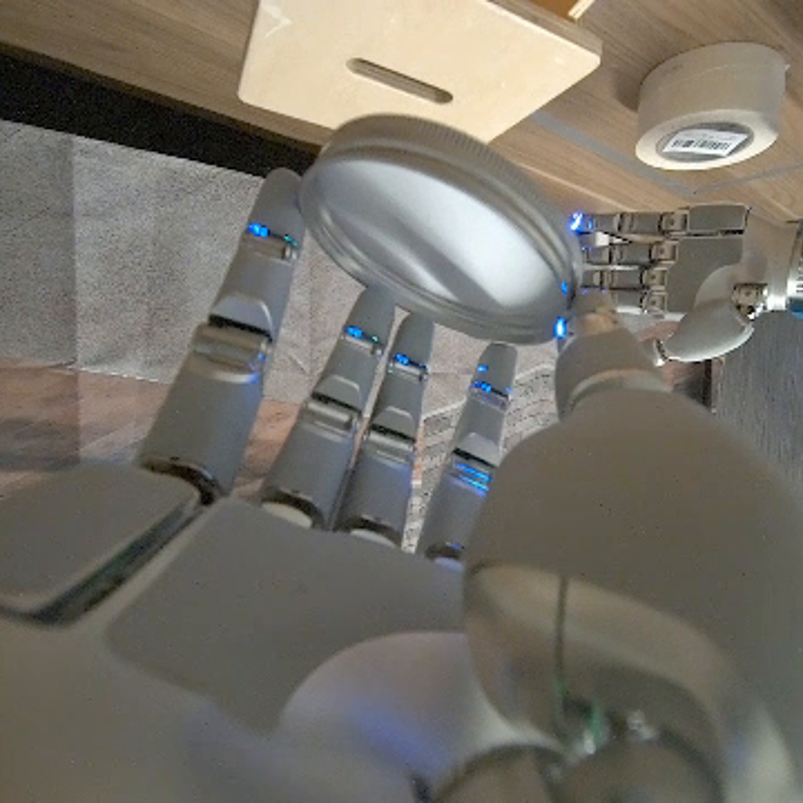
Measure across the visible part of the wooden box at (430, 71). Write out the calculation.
Real span ≈ 17.8 cm
Opposite edges: (242, 71), (592, 71)
Span in pixels = 592 - 242 = 350 px
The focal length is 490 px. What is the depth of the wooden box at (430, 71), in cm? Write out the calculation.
Distance from the camera = focal length * real span / span in pixels = 490 * 17.8 / 350 = 24.9 cm
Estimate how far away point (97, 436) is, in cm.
47.1
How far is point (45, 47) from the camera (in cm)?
43.1
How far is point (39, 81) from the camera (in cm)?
45.3
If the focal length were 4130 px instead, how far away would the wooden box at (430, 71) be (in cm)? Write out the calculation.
Distance from the camera = focal length * real span / span in pixels = 4130 * 17.8 / 350 = 210.0 cm
